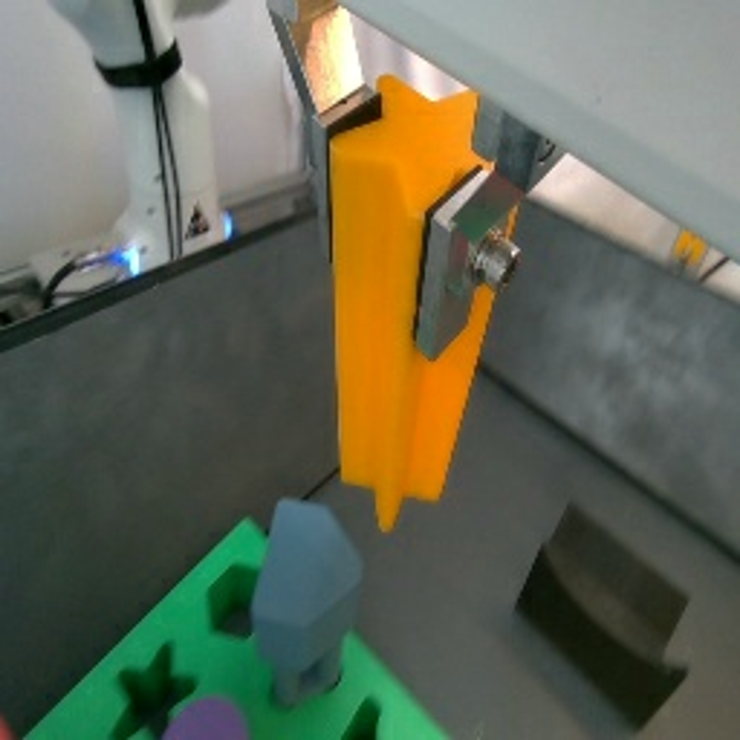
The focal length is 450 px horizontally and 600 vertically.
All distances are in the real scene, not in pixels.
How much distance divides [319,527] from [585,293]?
0.49 meters

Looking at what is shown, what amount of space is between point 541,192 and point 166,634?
0.71m

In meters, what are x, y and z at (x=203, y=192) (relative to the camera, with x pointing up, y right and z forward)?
(0.177, -0.205, 0.588)

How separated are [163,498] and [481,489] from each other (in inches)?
13.35

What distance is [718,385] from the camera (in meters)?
0.53

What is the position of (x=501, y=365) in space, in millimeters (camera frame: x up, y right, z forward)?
(8, 201, 647)

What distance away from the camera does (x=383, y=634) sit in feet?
1.34

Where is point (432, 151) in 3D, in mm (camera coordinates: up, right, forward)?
(48, 21, 132)

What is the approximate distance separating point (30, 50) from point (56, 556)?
65.7cm

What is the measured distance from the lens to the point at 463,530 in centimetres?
48.8

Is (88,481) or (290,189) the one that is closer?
(88,481)

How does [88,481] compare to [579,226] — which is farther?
[579,226]

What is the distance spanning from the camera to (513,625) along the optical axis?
0.43m

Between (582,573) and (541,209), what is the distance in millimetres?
394

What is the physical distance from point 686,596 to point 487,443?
9.04 inches

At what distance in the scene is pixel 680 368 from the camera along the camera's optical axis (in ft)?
1.81

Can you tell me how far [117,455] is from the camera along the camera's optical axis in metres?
0.38

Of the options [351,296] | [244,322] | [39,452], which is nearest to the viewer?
[351,296]

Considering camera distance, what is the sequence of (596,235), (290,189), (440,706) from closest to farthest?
(440,706), (596,235), (290,189)

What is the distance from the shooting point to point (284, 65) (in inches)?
39.63

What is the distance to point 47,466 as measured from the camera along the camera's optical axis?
1.145 feet

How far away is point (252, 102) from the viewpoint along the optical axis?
3.250 ft
